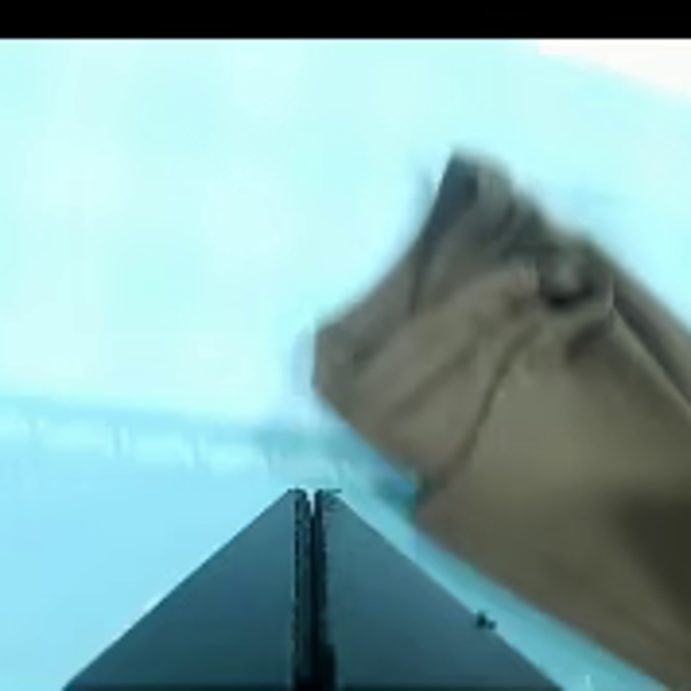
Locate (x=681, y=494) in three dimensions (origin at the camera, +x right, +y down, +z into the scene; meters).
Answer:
(0.176, 0.079, 0.491)

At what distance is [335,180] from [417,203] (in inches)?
1.75

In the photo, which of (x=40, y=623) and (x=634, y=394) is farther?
(x=634, y=394)

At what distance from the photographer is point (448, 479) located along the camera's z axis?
0.45 metres

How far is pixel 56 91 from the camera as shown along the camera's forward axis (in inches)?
16.02

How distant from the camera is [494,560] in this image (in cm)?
45.0

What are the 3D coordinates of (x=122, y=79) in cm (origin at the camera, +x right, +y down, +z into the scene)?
(-10.0, -11.9, 41.8)

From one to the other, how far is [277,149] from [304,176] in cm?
1.8

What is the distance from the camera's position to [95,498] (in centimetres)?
38.4

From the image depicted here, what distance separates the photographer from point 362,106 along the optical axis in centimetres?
46.3

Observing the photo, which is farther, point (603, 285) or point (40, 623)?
point (603, 285)

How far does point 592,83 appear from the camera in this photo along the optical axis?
519mm

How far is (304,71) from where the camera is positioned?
453mm

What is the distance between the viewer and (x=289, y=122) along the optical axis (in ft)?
1.47

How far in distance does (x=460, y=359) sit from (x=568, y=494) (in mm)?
89

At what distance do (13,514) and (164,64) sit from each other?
0.689 feet

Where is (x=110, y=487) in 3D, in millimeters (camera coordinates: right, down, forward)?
(-98, 59, 387)

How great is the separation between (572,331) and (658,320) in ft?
0.18

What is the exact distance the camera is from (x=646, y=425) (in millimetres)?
490

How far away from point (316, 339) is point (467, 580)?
13.7 cm
